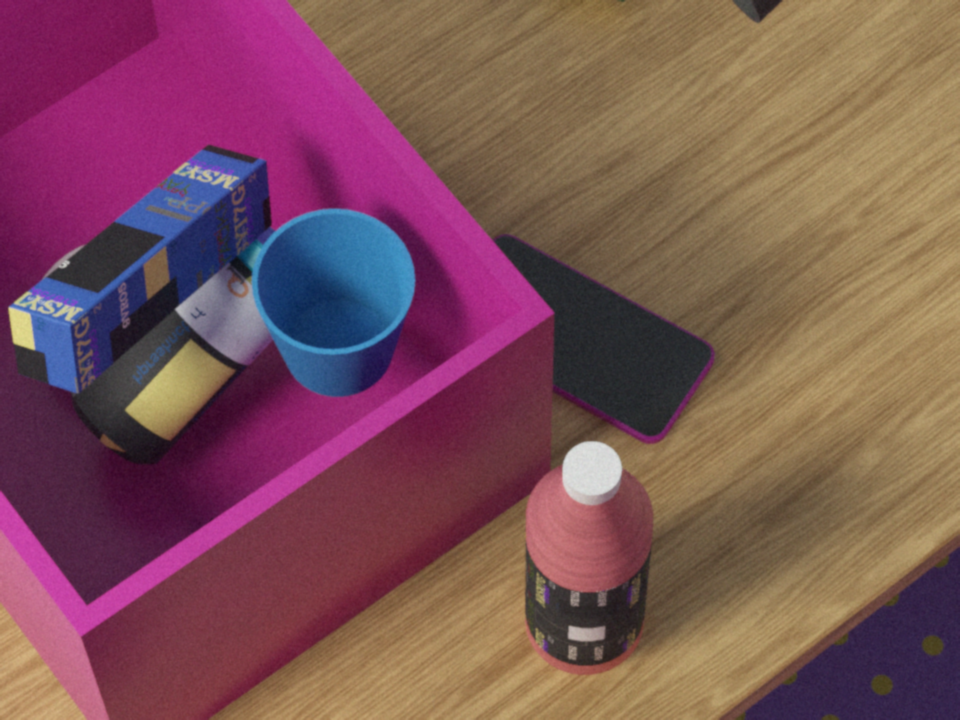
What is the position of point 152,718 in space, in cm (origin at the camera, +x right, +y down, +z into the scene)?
(-18.0, 19.7, 176.7)

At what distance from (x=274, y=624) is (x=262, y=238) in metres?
0.22

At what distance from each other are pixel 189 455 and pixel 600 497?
33.5 cm

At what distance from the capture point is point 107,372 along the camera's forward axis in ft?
5.98

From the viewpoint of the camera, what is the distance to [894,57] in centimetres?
201.1

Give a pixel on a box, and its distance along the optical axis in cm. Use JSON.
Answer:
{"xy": [140, 268], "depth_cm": 169.5}

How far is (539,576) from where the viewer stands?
173.3 centimetres

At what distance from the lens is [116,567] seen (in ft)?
6.11

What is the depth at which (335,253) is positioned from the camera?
70.49 inches

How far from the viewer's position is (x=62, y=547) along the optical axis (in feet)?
6.13

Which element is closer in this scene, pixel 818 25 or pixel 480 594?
pixel 480 594

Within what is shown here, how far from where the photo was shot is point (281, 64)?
1.81 meters

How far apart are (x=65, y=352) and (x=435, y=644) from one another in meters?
0.31

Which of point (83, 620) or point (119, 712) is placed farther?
point (119, 712)

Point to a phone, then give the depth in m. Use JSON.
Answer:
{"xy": [613, 348], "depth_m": 1.916}

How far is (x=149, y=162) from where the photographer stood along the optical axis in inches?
77.94

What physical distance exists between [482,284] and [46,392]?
32.4cm

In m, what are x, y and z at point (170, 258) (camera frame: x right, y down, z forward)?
(-0.166, -0.054, 1.718)

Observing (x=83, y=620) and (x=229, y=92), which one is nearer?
(x=83, y=620)
